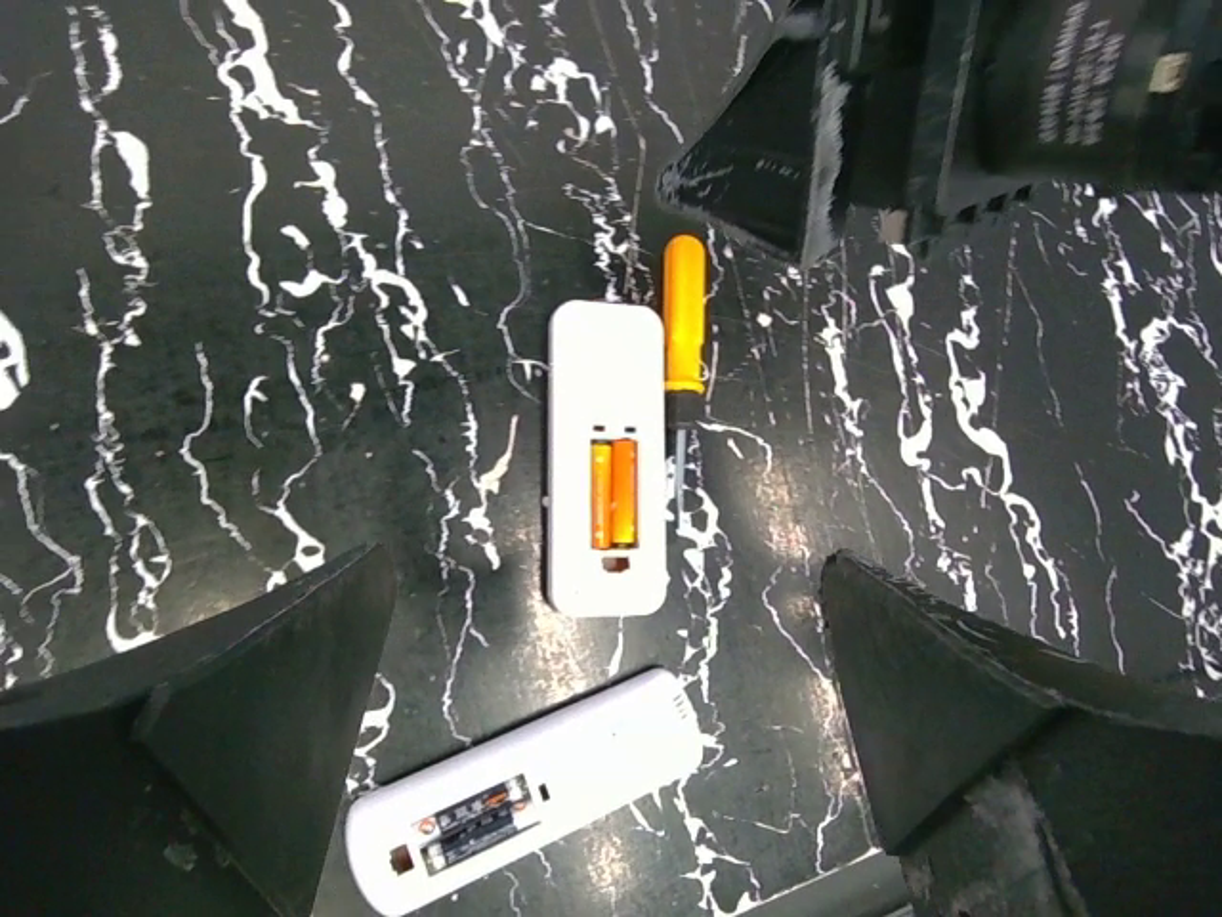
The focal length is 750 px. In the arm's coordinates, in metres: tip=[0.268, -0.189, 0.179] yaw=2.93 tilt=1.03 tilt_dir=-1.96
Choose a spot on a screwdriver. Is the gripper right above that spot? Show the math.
Screwdriver: at (684, 249)
Going straight down, the gripper lands at: (492, 562)
Gap right in the image ≈ 0.078 m
Gap up in the image ≈ 0.141 m
Image right, in the arm's axes = (cos(yaw), sin(yaw)) = (cos(2.93), sin(2.93)) = (-0.978, 0.210)
Image up, in the arm's axes = (-sin(yaw), cos(yaw)) = (-0.210, -0.978)
Move = gap right · image right + gap up · image up = 0.078 · (-0.978, 0.210) + 0.141 · (-0.210, -0.978) = (-0.106, -0.122) m
New position = tip + move = (0.268, -0.189) + (-0.106, -0.122) = (0.162, -0.311) m
Length of the move = √((-0.106)² + (-0.122)²) = 0.162 m
Lined up (within 0.02 m)? 0.162 ≥ 0.02, so no
